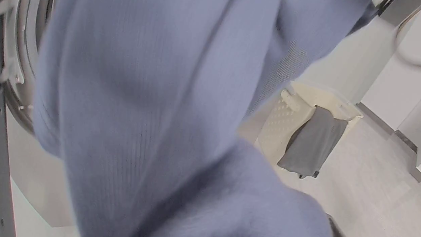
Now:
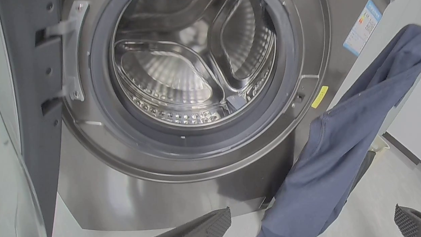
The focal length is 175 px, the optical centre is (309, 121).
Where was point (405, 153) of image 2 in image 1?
[379, 123]
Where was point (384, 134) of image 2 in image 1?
[358, 104]
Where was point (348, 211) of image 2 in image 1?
[322, 182]
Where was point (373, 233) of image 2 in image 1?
[347, 203]
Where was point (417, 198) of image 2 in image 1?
[390, 168]
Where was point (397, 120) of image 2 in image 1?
[371, 91]
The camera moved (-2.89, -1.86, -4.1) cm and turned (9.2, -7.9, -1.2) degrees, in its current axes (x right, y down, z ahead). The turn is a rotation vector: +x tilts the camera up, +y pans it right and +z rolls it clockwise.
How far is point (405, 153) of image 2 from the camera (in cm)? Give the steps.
Match in image 1: (379, 123)
Lens distortion: too large to triangulate
Depth ≈ 222.0 cm
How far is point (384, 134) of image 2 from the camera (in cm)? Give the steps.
Match in image 1: (358, 104)
Lens distortion: too large to triangulate
Depth ≈ 236.5 cm
